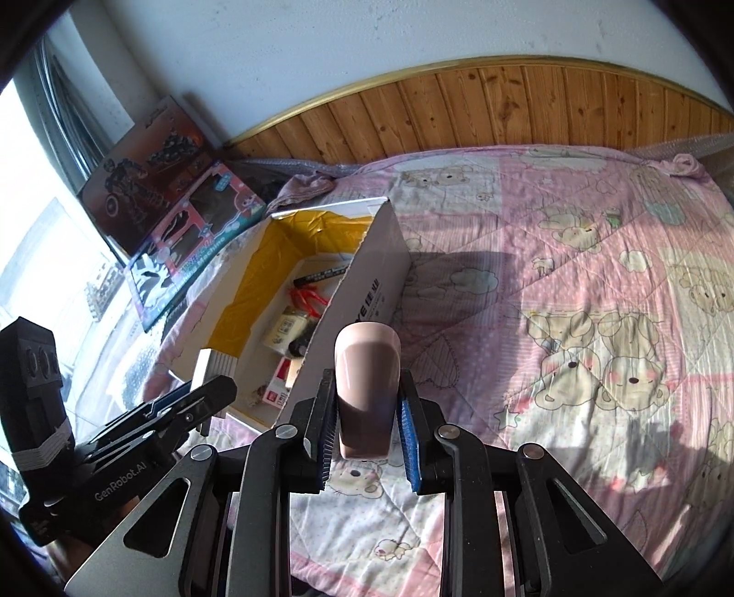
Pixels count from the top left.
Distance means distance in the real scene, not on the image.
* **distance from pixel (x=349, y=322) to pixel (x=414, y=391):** 189 mm
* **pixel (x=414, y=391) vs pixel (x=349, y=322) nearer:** pixel (x=414, y=391)
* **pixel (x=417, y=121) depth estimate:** 548 mm
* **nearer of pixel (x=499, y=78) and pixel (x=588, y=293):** pixel (x=588, y=293)
